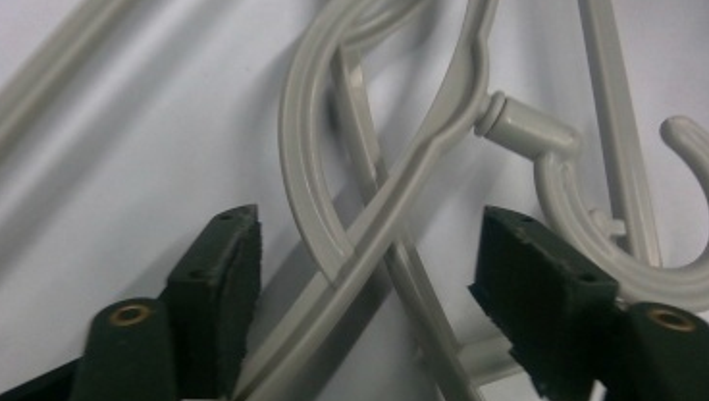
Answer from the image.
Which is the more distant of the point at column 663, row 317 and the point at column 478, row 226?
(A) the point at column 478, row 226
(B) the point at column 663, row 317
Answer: A
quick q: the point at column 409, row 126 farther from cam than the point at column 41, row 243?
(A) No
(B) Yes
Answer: B
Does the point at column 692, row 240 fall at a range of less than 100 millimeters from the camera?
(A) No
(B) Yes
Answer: A
